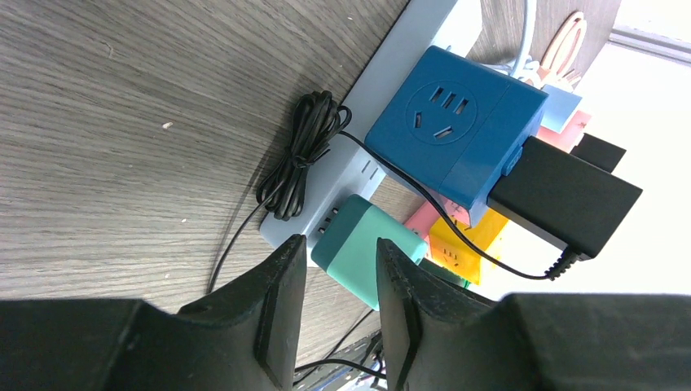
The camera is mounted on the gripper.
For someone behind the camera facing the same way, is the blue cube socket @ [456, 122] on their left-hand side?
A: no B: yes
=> A: no
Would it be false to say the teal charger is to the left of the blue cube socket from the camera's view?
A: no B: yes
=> A: no
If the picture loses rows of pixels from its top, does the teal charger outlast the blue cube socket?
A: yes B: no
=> A: yes
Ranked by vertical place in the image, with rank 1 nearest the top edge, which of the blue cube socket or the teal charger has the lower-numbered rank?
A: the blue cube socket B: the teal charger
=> A: the blue cube socket
